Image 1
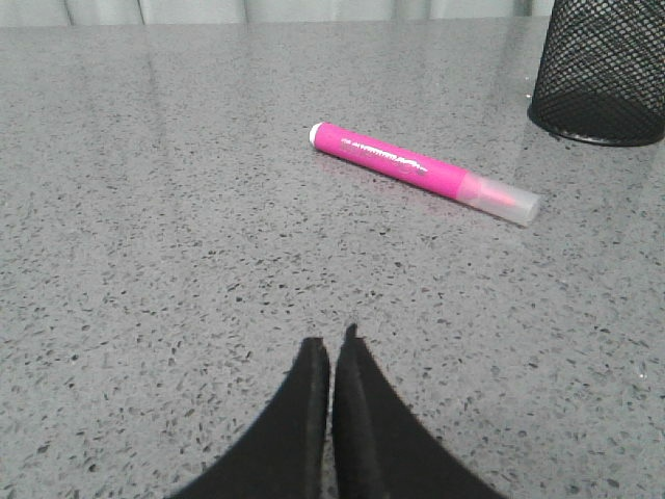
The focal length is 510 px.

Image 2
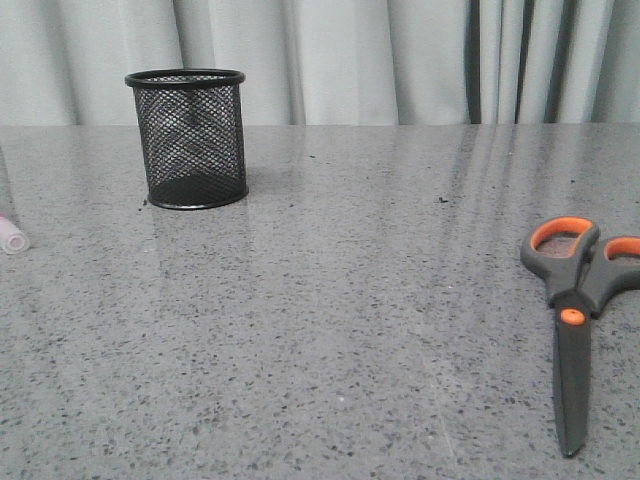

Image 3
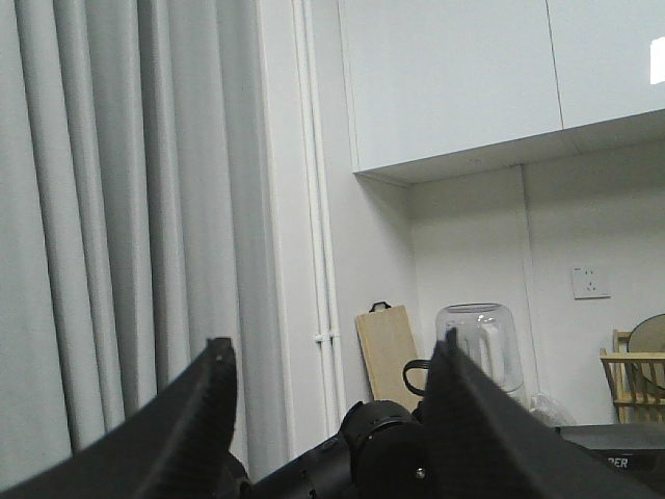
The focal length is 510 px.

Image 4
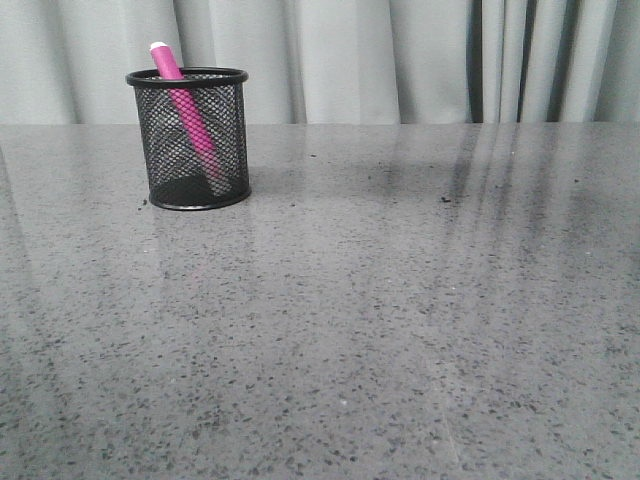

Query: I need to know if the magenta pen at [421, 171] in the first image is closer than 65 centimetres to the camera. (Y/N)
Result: Y.
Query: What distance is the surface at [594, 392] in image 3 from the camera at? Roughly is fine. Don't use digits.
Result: One hundred thirty-seven centimetres.
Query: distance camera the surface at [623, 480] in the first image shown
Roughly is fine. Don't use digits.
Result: Fourteen centimetres.
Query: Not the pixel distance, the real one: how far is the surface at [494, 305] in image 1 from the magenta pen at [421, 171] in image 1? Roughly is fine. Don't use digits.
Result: Nine centimetres.
